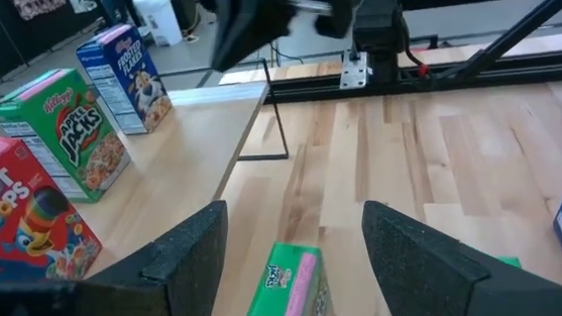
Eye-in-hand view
(1) To push the green box at (48, 114) off the nearer of the photo's left and right edges, which side of it do I poke, right or left?
Solution: right
(2) If the camera were level and pointing due north, would the blue cereal box at (114, 57) be toward the west or east?
Solution: west
